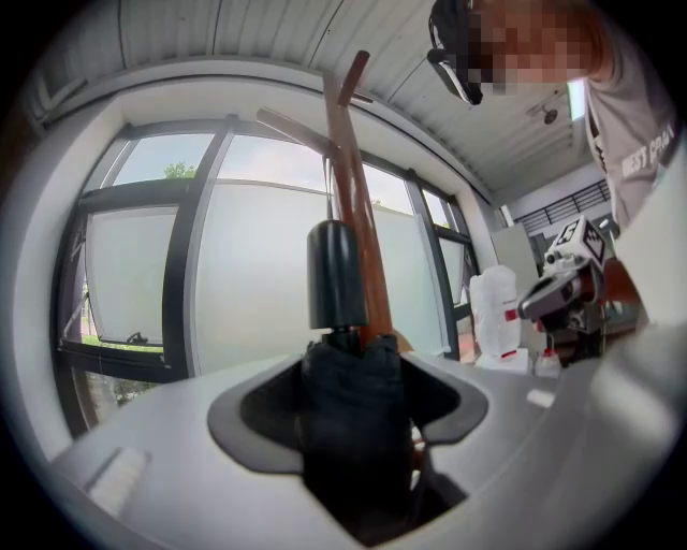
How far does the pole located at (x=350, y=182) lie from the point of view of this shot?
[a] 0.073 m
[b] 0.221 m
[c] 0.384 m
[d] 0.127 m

d

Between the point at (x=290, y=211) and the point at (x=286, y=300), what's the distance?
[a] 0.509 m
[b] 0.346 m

a

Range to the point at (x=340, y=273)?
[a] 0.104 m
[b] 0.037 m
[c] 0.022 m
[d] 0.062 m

a

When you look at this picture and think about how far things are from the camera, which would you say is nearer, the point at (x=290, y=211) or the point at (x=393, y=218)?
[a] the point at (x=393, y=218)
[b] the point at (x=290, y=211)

b

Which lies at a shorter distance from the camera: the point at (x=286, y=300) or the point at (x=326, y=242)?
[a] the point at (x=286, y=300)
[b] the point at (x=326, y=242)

b

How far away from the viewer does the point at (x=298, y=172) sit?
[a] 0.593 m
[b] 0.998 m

b

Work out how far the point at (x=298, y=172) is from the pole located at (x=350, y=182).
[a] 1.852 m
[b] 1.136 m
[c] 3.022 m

b

